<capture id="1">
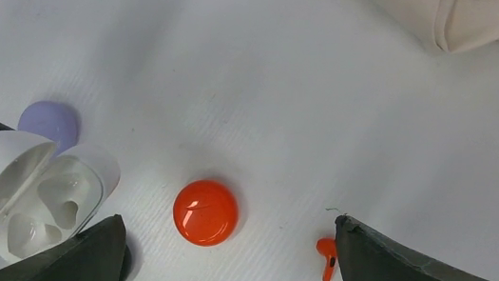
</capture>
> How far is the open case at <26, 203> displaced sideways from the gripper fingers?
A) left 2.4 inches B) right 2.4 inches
A)
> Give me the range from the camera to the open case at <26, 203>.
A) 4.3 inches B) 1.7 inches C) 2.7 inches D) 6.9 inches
A)
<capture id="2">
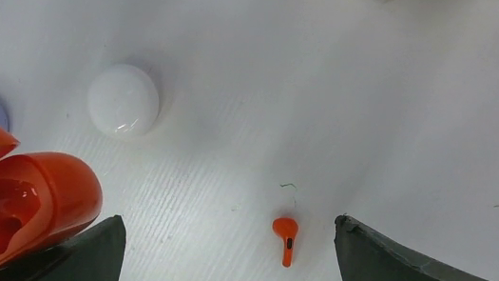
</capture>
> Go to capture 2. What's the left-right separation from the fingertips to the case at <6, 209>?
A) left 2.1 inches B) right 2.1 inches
A)
